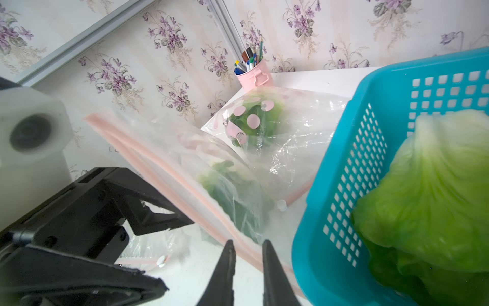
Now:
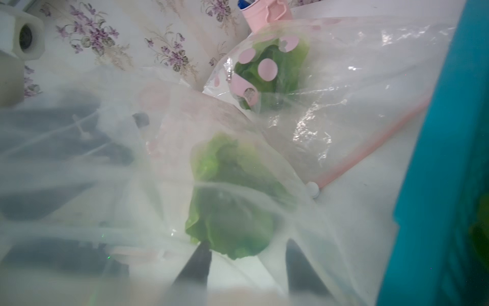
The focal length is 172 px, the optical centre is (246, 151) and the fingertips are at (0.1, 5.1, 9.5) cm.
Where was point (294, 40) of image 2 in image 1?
[271, 104]
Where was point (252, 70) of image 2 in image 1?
[242, 120]
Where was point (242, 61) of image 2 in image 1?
[236, 113]
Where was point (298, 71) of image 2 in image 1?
[274, 123]
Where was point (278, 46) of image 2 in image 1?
[261, 106]
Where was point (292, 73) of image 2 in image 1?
[269, 124]
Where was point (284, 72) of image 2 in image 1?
[264, 123]
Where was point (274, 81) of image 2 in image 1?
[257, 128]
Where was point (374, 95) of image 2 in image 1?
[322, 142]
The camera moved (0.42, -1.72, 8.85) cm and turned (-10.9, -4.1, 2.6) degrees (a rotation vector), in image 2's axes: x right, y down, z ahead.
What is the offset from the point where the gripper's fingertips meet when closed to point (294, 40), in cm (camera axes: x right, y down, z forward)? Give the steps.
Same point in image 1: (271, 104)
Lens distortion: small, but non-square pixels can throw off triangulation
Depth ≈ 22.2 cm
Right of the camera ≈ 6.2 cm
Down from the camera ≈ -13.5 cm
Offset = (right, down, depth) - fingertips = (6.2, -13.5, 22.2) - (0.1, 5.1, 9.5) = (6.1, -18.6, 12.7) cm
Would closing now pinch that exact spot? no
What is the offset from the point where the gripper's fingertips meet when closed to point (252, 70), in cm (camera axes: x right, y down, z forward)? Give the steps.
Same point in image 1: (242, 120)
Lens distortion: small, but non-square pixels can throw off triangulation
Depth ≈ 23.0 cm
Right of the camera ≈ 0.9 cm
Down from the camera ≈ -10.1 cm
Offset = (right, down, depth) - fingertips = (0.9, -10.1, 23.0) - (0.1, 5.1, 9.5) = (0.8, -15.2, 13.5) cm
Would closing now pinch that exact spot? no
